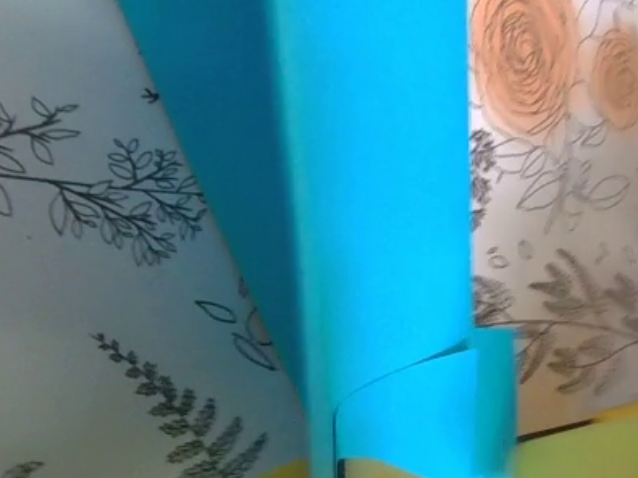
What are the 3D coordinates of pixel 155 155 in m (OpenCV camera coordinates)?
(-0.024, -0.012, 0.095)

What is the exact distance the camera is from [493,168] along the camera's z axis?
5.55 inches

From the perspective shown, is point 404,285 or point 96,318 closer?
point 96,318

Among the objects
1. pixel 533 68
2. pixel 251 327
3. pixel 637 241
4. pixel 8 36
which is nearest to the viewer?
pixel 8 36

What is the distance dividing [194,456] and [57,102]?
0.057 meters

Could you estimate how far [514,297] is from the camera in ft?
0.482

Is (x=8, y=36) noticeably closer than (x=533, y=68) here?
Yes

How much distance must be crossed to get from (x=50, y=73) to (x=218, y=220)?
0.032m

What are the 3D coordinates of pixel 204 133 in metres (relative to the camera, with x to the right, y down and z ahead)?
(-0.017, -0.016, 0.097)

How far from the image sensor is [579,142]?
16.0 centimetres

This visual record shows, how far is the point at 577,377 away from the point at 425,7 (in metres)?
0.104

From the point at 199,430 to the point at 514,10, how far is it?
4.43 inches

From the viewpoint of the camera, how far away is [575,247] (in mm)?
161

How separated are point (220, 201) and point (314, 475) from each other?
4.4 centimetres

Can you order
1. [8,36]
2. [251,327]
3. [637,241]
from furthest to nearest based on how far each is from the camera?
[637,241]
[251,327]
[8,36]

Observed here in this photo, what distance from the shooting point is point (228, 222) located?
10.1 cm

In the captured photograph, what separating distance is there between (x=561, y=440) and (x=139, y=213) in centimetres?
8.8

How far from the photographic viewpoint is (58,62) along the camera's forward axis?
0.087m

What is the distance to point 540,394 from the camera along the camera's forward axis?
0.507 ft

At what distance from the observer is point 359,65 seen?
10.8 cm

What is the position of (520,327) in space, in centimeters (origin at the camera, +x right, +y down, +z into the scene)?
(4.8, 2.1, 14.9)

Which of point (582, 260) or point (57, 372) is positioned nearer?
point (57, 372)

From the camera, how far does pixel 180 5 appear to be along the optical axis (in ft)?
0.299
